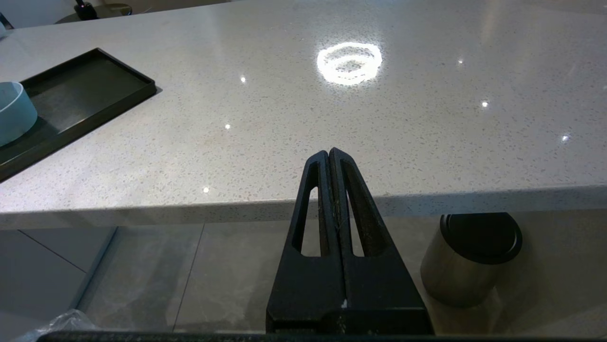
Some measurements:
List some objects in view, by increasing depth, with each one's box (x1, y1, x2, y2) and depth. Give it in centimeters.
light blue bowl: [0, 82, 37, 146], 42.9 cm
black rectangular tray: [0, 48, 156, 182], 49.5 cm
metal trash can: [421, 213, 522, 307], 78.3 cm

